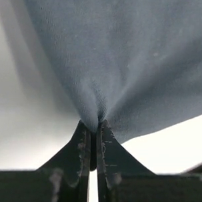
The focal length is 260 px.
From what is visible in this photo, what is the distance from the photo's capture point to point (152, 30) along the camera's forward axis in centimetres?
15.3

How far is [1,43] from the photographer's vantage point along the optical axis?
124 millimetres

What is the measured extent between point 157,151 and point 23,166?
115 mm

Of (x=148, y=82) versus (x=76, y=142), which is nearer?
(x=76, y=142)

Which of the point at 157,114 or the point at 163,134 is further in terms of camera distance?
the point at 163,134

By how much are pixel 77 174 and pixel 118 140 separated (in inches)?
3.48

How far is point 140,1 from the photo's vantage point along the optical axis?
0.466 feet

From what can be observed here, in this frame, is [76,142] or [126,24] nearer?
[76,142]

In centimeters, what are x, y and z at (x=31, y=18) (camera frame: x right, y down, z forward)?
(-3.3, -3.8, 12.0)

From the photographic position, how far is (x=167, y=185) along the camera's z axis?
0.111ft

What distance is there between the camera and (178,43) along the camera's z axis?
169 millimetres

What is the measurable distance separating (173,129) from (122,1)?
5.00 inches

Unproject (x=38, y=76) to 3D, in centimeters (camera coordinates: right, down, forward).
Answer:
(-3.4, -1.3, 13.9)

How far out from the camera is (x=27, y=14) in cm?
12.5

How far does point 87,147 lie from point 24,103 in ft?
0.180

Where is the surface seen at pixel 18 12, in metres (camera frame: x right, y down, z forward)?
(-0.039, -0.043, 0.123)

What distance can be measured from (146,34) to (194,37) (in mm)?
44

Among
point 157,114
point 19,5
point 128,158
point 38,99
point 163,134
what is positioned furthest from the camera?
point 163,134

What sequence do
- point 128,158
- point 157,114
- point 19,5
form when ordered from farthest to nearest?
point 157,114 → point 19,5 → point 128,158

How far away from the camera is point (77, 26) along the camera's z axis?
0.127 metres

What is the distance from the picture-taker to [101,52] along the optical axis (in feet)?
0.450

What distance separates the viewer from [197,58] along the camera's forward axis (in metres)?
0.180
